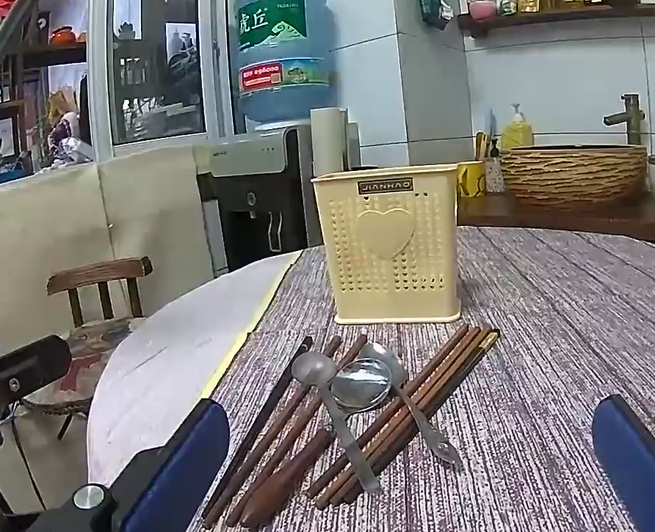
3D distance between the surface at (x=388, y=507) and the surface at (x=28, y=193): 104.7 cm
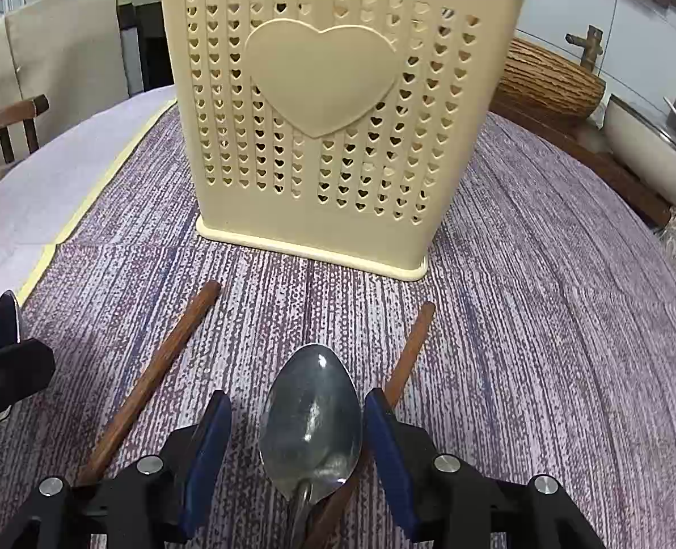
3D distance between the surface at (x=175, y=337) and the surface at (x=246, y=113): 10.2 cm
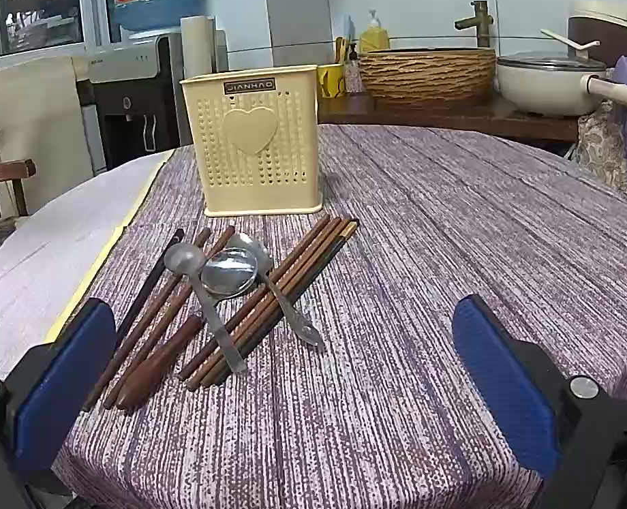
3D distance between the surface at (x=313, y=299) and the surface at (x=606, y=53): 97.7 cm
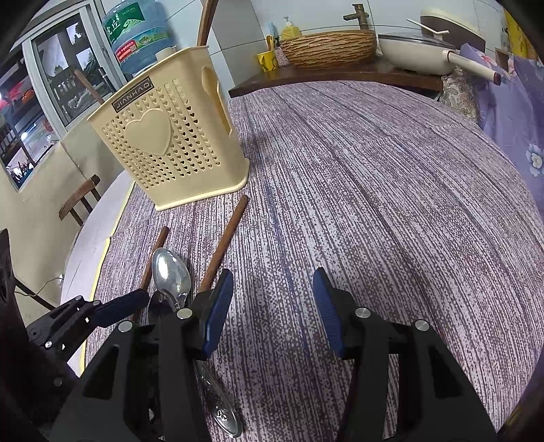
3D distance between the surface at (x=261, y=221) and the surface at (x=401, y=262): 11.9 cm
